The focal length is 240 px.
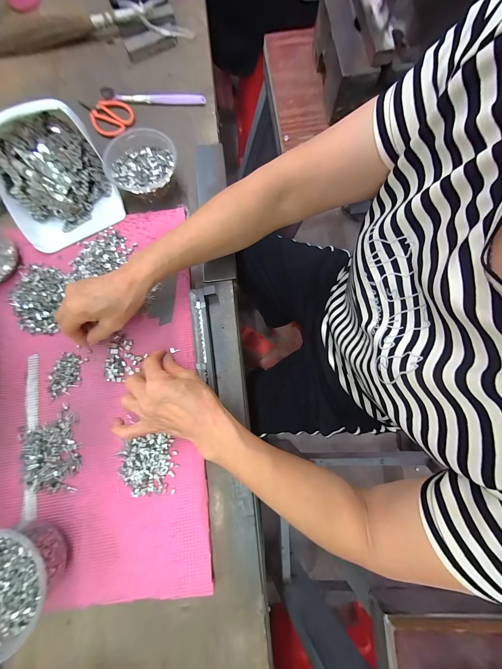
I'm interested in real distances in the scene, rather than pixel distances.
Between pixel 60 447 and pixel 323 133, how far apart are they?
1.642 ft

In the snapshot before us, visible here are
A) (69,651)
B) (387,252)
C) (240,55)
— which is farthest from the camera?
(240,55)

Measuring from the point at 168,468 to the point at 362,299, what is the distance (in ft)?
1.07

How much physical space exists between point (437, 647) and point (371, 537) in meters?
0.26

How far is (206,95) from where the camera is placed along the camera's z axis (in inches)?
17.35

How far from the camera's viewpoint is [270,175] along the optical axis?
0.29 meters

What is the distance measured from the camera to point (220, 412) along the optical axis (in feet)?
0.87

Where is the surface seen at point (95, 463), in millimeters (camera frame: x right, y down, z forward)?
(-206, 172, 321)

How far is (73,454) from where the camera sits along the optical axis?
32.1 cm

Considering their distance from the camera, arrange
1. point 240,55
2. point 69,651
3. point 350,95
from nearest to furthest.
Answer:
point 69,651
point 350,95
point 240,55

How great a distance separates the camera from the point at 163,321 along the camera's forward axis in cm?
35.6

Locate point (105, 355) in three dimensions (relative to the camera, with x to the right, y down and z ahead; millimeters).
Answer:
(-207, 30, 345)

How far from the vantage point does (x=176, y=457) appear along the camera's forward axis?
12.57 inches

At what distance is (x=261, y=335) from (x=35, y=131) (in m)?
0.83

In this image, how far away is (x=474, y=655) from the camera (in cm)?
31.3

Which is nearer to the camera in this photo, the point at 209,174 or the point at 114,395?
the point at 114,395

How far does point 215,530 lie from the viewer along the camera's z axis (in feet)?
1.02

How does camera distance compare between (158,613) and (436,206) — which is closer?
(436,206)

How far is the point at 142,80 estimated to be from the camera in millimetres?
454

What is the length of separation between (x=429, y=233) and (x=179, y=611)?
50.0 centimetres

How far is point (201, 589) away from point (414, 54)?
820 millimetres

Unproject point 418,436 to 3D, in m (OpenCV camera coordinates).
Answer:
(0.153, 0.093, 0.221)

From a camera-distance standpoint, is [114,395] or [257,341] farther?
[257,341]
